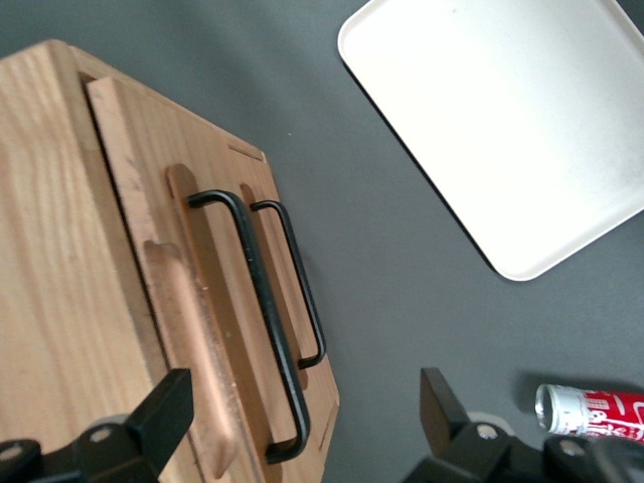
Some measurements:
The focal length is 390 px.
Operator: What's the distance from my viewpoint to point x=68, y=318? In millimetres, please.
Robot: 188 millimetres
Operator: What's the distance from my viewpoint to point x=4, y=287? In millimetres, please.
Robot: 194 millimetres
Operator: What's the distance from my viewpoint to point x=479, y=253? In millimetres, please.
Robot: 473 millimetres
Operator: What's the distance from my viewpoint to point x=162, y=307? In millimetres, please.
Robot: 195 millimetres
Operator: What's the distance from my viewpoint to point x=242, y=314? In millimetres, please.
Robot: 254 millimetres
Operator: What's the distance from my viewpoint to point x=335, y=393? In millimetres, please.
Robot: 499 millimetres
